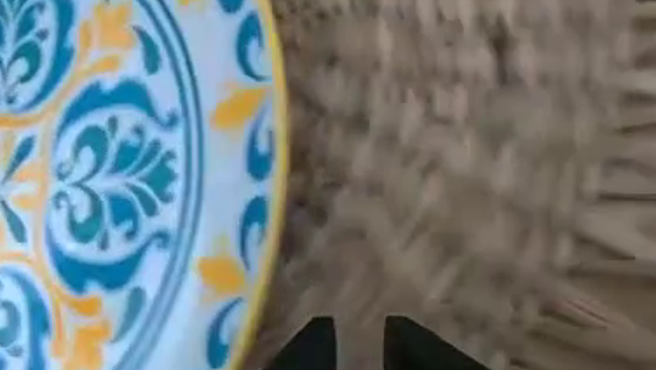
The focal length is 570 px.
Question: Can you tell if point (609, 290) is closer to the camera than point (116, 74)?
Answer: Yes.

Question: Let me know the depth of point (478, 152). Report lengths in centimeters. Number only.
Answer: 11.8

Question: camera to point (171, 243) distance pls
Report lengths in centimeters. Number only.
Answer: 13.2

Question: Distance from camera to point (348, 89) minus distance to point (651, 182): what is it in centimeters? Number only.
Answer: 3.0

